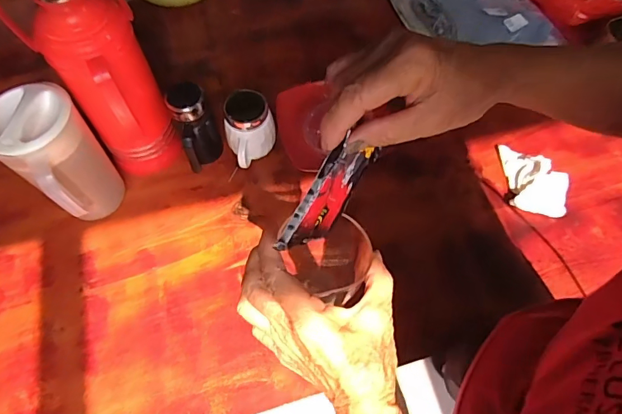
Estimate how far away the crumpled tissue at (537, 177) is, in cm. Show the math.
Opposite edges: (498, 145), (564, 216)
Physical size ≈ 16.8 cm
Size in the image = √((564 - 498)² + (216 - 145)²) = 97 px
Focal length ≈ 440 px
Distance from the camera = focal length · physical size / size in the image = 440 · 16.8 / 97 = 76.2 cm
